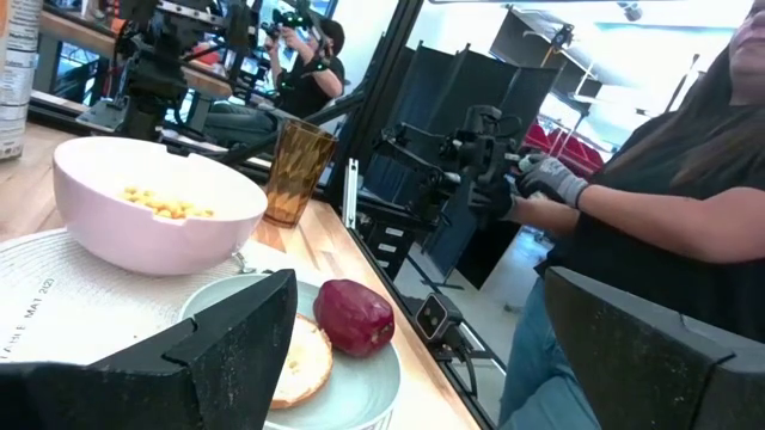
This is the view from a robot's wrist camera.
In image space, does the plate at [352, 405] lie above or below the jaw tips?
below
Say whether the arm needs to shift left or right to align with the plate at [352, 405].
left
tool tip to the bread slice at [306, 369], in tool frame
73 mm to the left, 159 mm down, 148 mm forward
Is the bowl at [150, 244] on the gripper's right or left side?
left
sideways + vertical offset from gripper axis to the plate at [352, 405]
39 mm to the left, 198 mm down
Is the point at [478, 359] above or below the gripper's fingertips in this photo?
below
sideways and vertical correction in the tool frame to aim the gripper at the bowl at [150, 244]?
203 mm to the left, 70 mm down
